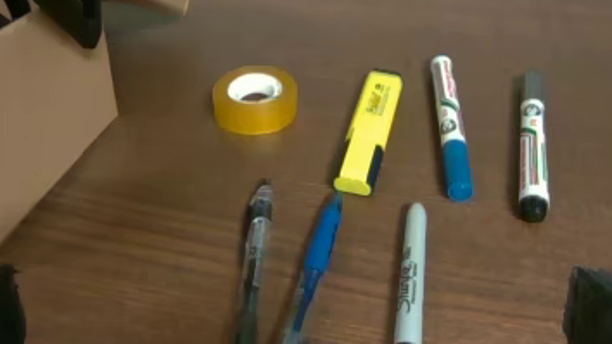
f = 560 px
Q1. Relative to my fingertips, how far to the side is the yellow tape roll?
1. 3.1 centimetres to the right
2. 3.1 centimetres to the left
A1. 2.

Q2. Relative to my fingertips, how far to the side is the blue-capped marker @ (448, 109)?
1. 9.5 centimetres to the left
2. 9.5 centimetres to the right
A2. 2.

Q3. Relative to my fingertips, how far to the side is the yellow highlighter?
1. 4.8 centimetres to the left
2. 4.8 centimetres to the right
A3. 2.

Q4. How far forward of the tool tip is the yellow highlighter, along the tool axis?
1. 45.7 centimetres
2. 25.7 centimetres
3. 14.4 centimetres
4. 81.2 centimetres
A4. 2.

Q5. Forward distance along the gripper's axis, fingertips to the blue-capped marker @ (448, 109)?
1. 53.5 centimetres
2. 25.6 centimetres
A5. 2.

